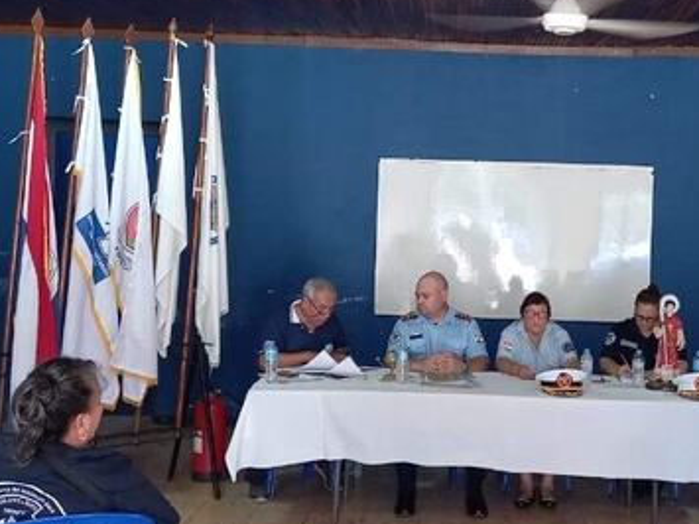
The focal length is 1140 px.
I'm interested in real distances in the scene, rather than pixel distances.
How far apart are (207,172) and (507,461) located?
2.28 metres

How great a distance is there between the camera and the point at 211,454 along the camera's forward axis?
536 cm

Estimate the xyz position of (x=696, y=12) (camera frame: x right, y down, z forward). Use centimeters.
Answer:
(173, -125, 557)

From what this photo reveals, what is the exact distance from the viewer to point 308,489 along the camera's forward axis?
5390mm

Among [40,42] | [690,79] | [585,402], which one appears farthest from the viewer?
[690,79]

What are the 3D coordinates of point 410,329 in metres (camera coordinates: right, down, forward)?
(0.29, 0.32, 5.44)

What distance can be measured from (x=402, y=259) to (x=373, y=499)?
1.93m

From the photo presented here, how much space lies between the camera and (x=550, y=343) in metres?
5.39

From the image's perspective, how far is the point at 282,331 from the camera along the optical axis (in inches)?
220

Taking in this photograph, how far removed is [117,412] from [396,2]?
3.05 meters

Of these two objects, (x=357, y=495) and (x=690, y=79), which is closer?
(x=357, y=495)

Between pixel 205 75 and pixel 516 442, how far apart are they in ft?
8.48

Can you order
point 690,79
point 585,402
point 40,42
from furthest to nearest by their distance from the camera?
point 690,79, point 40,42, point 585,402

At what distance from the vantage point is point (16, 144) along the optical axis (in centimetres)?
697

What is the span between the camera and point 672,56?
21.6 ft

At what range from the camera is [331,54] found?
6785 mm

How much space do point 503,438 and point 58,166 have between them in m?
3.80

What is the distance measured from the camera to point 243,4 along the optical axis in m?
5.92

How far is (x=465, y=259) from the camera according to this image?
6.77 m

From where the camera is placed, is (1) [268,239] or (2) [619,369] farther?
(1) [268,239]

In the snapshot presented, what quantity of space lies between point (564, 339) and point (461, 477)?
0.86 metres

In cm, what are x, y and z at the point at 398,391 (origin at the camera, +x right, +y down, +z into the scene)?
(19, 51, 449)

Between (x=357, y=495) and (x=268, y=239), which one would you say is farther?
(x=268, y=239)
